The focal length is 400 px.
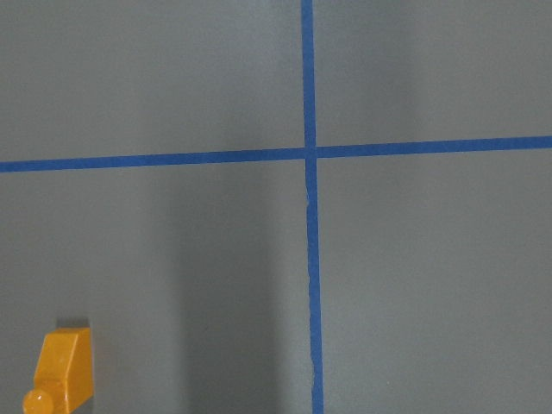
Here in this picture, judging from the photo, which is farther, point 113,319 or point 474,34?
point 113,319

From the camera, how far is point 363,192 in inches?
13.50

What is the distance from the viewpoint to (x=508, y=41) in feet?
1.080

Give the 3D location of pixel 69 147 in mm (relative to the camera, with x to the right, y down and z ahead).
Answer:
(-193, -54, 370)

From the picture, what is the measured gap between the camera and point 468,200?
1.096 ft

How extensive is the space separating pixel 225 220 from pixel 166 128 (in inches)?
3.92

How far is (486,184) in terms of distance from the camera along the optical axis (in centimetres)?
33.3

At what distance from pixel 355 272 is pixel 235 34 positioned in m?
0.234

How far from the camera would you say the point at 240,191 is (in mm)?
354

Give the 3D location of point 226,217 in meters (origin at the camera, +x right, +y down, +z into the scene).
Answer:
(-0.045, 0.011, 0.355)

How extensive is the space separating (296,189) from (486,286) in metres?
0.179

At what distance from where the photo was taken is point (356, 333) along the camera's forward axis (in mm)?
345

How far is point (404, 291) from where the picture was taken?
13.40 inches

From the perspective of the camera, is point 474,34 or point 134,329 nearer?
point 474,34

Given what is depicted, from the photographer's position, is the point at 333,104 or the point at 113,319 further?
the point at 113,319

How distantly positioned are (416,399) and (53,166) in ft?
1.268

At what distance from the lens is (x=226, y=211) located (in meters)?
0.355

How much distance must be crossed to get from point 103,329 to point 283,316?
16.7cm

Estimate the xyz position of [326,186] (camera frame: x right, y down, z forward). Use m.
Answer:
(0.043, -0.016, 0.346)

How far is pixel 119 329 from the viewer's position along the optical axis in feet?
1.203

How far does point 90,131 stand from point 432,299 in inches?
13.37
